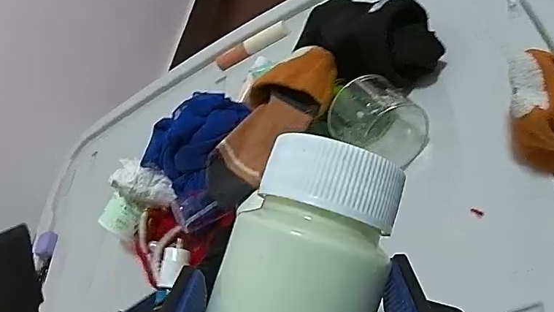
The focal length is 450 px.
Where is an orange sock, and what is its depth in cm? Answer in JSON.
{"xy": [553, 117], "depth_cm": 17.7}
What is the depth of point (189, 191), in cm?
29.0
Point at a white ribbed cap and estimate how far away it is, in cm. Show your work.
Pixel: (332, 182)
Edges: (269, 157), (400, 200)
Size in pixels = √((400 - 269)² + (200 - 157)²) = 138 px
Actual size ≈ 3.4 cm
Depth = focal length × actual size / size in pixels = 450 × 3.4 / 138 = 11.1 cm
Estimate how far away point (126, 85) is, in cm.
112.3
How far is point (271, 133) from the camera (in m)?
0.281
